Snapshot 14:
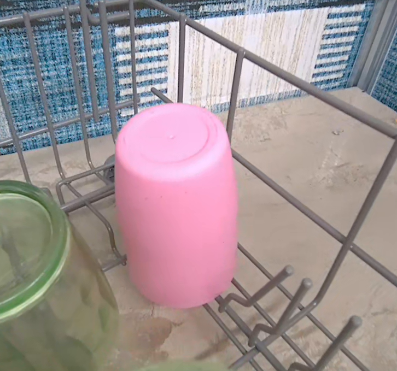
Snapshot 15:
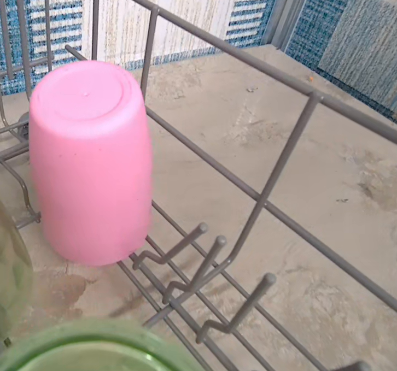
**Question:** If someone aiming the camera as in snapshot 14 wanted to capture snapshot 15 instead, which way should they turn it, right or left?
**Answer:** right

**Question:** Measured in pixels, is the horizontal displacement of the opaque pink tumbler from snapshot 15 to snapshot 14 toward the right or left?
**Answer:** right

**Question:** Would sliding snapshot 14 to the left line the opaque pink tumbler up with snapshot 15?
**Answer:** yes

